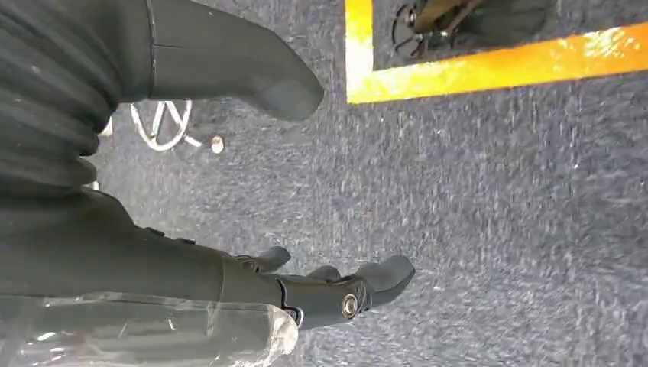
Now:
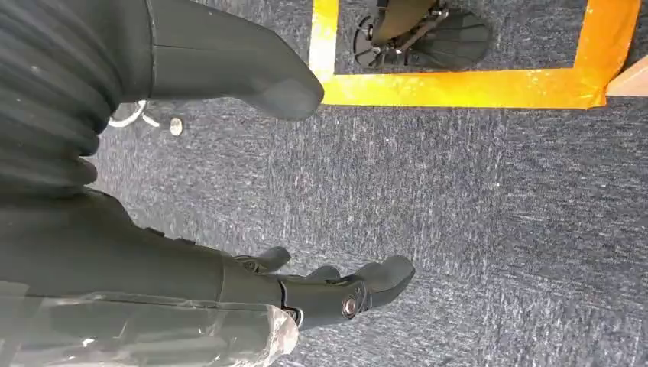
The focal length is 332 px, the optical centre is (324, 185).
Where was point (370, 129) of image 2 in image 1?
[418, 122]
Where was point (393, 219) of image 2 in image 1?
[453, 217]
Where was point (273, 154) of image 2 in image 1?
[316, 161]
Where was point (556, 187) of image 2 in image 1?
out of view
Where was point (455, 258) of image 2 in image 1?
[532, 254]
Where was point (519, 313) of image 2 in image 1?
[622, 315]
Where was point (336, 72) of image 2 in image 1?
[376, 67]
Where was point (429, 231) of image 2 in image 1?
[497, 226]
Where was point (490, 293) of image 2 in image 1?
[580, 292]
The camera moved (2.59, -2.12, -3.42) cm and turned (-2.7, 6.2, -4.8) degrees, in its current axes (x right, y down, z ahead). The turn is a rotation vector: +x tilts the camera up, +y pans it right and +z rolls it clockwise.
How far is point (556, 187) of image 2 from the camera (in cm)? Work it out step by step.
In image 1: out of view, so can't triangulate
Depth by eye ≈ 50.5 cm
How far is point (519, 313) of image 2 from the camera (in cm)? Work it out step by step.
In image 1: (622, 315)
Lens distortion: small
With the camera's turn undone = (622, 315) rotated by (2.7, -6.2, 4.8) degrees = (549, 308)
Disparity in x = 549 - 519 = 30 px
Pixels from centre = 549 - 324 = 225 px
Depth = (focal length × move right - pixels from centre × move ahead) / disparity = (332 × 2.59 - 225 × (-3.42)) / 30 = (859.88 - (-769.5)) / 30 = 1629.38 / 30 = 54.3 cm
